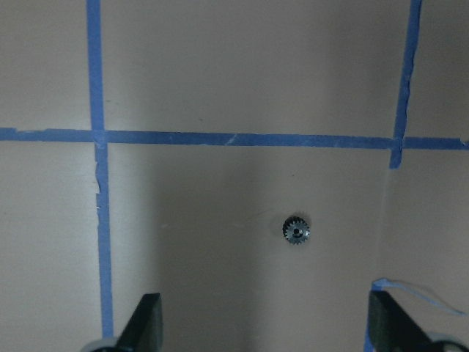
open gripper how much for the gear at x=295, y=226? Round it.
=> 2 centimeters
